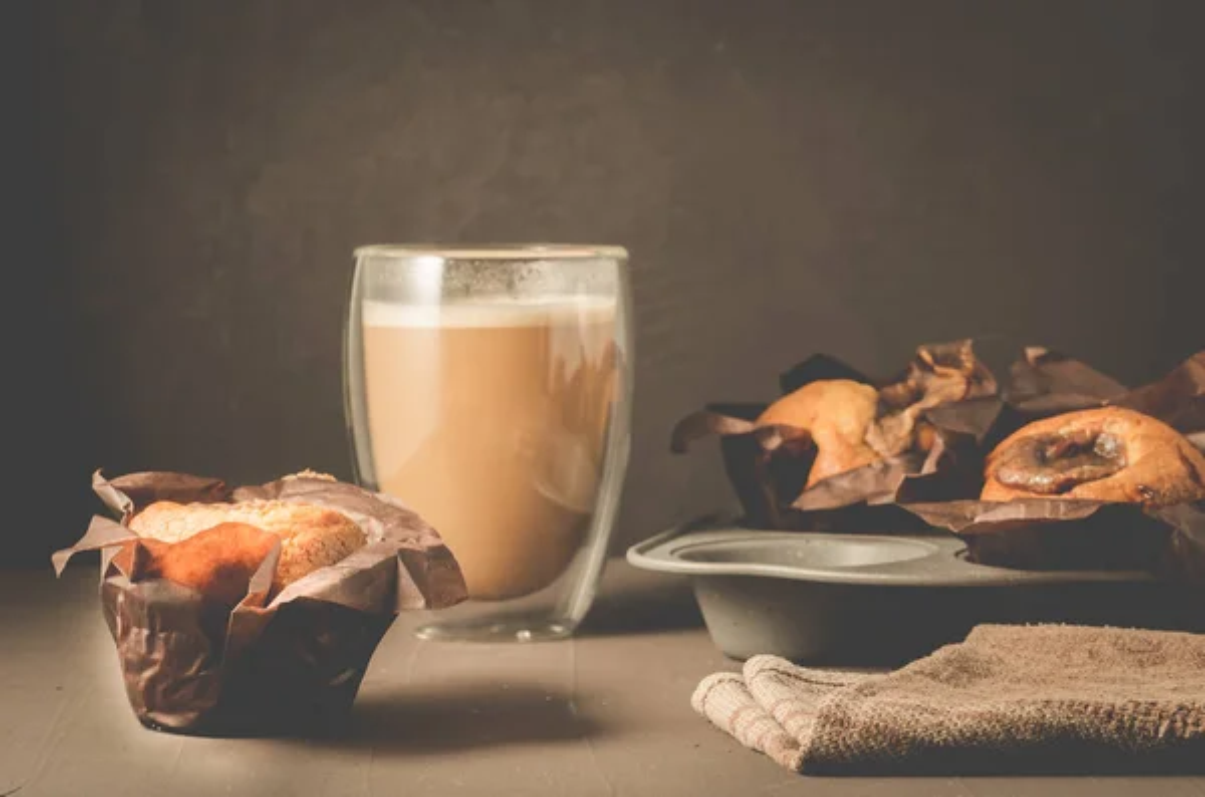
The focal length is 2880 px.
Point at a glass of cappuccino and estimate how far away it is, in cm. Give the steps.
Position in the image: (497, 418)
Endpoints: (464, 249), (537, 639)
Apparent size = sqrt((537 - 464)^2 + (639 - 249)^2) = 397 px
Actual size: about 12.5 cm
Distance = focal length * actual size / apparent size = 2880 * 12.5 / 397 = 90.7 cm
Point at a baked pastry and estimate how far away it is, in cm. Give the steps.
Position in the image: (270, 516)
Endpoints: (137, 514), (364, 543)
Apparent size = sqrt((364 - 137)^2 + (543 - 514)^2) = 229 px
Actual size: about 6.2 cm
Distance = focal length * actual size / apparent size = 2880 * 6.2 / 229 = 78.0 cm
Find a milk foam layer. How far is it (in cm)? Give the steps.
Position in the image: (483, 312)
Endpoints: (364, 318), (613, 306)
Apparent size = sqrt((613 - 364)^2 + (318 - 306)^2) = 249 px
Actual size: about 7.8 cm
Distance = focal length * actual size / apparent size = 2880 * 7.8 / 249 = 90.2 cm
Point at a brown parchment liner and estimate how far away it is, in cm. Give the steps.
Position in the image: (262, 637)
Endpoints: (113, 633), (462, 585)
Apparent size = sqrt((462 - 113)^2 + (633 - 585)^2) = 352 px
Actual size: about 9.4 cm
Distance = focal length * actual size / apparent size = 2880 * 9.4 / 352 = 76.9 cm
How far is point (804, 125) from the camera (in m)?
1.073
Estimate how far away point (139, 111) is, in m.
1.051
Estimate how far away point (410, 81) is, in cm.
105.7
